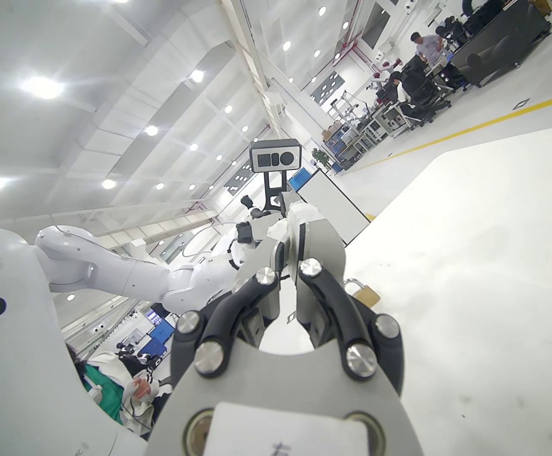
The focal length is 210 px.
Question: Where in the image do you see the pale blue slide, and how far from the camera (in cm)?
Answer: Not found.

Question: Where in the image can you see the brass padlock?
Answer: (365, 294)

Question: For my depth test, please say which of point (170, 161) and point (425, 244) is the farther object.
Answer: Point (170, 161).

